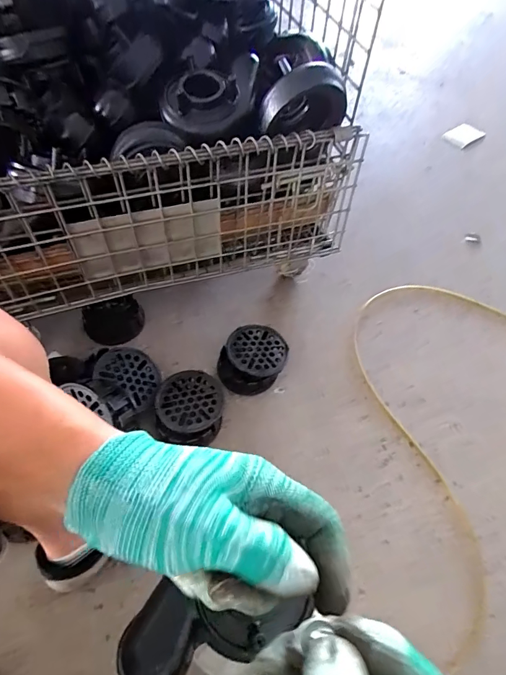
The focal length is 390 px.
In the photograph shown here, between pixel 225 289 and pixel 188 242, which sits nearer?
pixel 188 242

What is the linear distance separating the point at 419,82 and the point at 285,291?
1.209 meters

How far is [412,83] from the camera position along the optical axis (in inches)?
61.48

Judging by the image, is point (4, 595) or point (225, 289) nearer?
point (4, 595)

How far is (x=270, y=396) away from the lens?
2.697 feet

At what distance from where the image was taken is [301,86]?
571 millimetres

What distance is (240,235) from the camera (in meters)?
0.772

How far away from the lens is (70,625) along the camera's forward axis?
1.920ft

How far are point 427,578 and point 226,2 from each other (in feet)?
3.476

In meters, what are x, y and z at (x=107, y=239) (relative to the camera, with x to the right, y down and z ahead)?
(-0.238, -0.159, 0.642)

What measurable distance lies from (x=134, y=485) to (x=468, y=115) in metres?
1.779

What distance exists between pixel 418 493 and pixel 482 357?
37.5cm

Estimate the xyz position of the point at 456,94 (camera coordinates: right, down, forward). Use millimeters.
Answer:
(777, -925, 1530)

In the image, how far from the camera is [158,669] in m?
0.361

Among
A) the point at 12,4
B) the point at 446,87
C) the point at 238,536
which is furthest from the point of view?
the point at 446,87

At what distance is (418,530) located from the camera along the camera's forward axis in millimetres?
677

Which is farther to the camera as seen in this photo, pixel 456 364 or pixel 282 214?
pixel 456 364

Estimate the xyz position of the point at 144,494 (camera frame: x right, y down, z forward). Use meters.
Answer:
(-0.052, 0.075, 0.180)

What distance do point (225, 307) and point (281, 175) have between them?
0.342 metres

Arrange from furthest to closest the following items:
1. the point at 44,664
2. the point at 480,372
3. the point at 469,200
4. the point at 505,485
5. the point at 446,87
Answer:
the point at 446,87, the point at 469,200, the point at 480,372, the point at 505,485, the point at 44,664

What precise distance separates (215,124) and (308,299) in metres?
0.444

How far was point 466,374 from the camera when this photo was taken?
2.853 ft

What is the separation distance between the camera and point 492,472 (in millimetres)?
756
